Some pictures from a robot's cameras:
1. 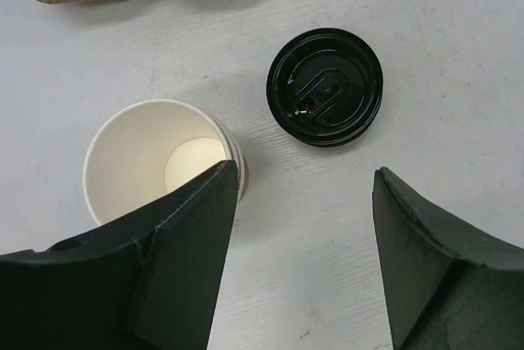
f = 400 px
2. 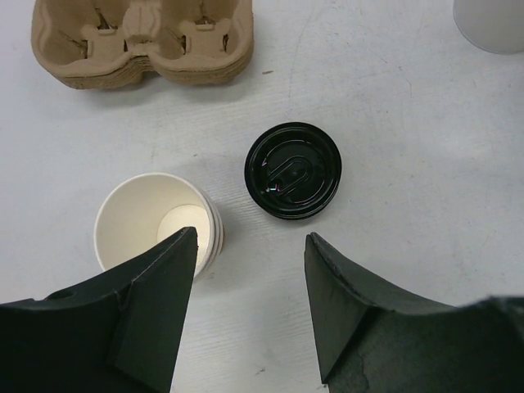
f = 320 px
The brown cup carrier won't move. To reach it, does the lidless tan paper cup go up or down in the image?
Up.
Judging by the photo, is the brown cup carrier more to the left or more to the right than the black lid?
Left.
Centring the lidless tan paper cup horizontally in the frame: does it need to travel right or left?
Right.
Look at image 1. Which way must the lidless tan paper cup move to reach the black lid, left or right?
Right.
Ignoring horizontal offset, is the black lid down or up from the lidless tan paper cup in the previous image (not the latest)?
Up.
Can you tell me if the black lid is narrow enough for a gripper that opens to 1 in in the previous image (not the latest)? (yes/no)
No.
